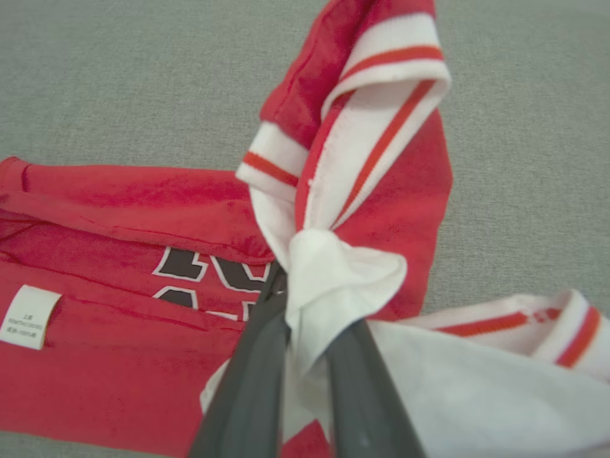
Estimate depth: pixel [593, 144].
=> 9.6 in.
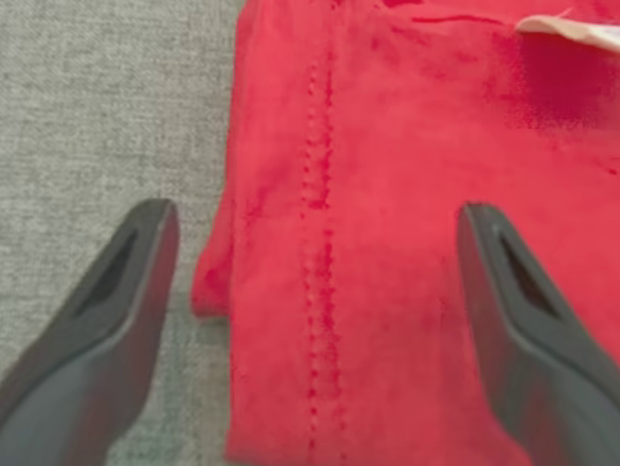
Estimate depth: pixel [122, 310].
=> 3.3 in.
